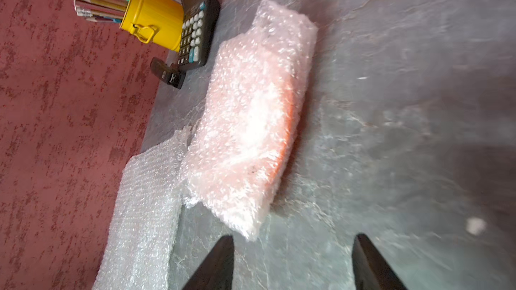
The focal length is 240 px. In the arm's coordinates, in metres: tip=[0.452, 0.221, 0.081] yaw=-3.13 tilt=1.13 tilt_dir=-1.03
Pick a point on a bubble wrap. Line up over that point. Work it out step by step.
Bubble wrap: pixel (237, 156)
Spot straight below the gripper: (374, 245)
Error right in the picture: about -0.091 m
Error up in the picture: about 0.058 m
Picture right, in the arm's axes = (cos(yaw), sin(yaw)) = (cos(-3.13), sin(-3.13)) = (-1.000, -0.012)
Picture up, in the arm's axes = (-sin(yaw), cos(yaw)) = (0.012, -1.000)
Move = error right * picture right + error up * picture up = -0.091 * (-1.000, -0.012) + 0.058 * (0.012, -1.000) = (0.092, -0.057) m
New position = tip + move = (0.452, 0.221) + (0.092, -0.057) = (0.544, 0.164) m
Length of the move = sqrt(0.092^2 + (-0.057)^2) = 0.108 m
Lined up before moving (within 0.02 m)? 0.108 >= 0.02, so no
